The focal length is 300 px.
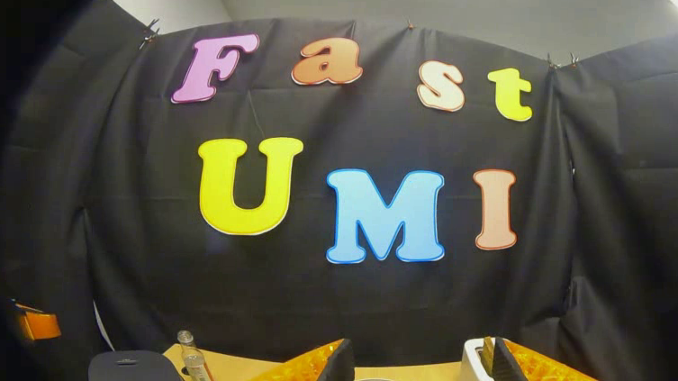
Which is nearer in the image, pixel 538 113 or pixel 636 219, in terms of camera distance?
pixel 636 219

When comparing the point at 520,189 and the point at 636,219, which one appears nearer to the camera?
the point at 636,219

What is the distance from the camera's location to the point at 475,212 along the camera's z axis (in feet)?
2.868

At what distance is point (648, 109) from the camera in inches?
20.27

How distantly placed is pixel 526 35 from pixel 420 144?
1038mm

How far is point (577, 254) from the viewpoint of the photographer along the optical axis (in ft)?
2.544

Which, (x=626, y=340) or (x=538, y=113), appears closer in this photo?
(x=626, y=340)

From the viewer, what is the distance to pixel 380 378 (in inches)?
23.28

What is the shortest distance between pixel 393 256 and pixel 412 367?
393 mm

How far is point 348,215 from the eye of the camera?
84.8 cm

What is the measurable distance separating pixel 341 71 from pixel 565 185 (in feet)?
3.162

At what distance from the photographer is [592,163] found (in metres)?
0.774

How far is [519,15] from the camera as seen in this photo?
3.411ft

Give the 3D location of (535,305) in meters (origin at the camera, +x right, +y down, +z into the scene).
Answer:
(0.678, 0.466, 0.777)

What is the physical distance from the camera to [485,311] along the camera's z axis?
82.5 centimetres

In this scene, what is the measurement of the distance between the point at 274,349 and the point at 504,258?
0.863 metres

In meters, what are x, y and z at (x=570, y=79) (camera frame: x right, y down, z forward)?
(0.983, -0.639, 0.921)

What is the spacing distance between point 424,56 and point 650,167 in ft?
3.053

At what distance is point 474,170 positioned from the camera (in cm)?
90.0

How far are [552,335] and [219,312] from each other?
1159mm

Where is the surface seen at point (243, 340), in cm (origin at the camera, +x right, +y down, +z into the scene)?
(-34.9, 51.4, 78.8)
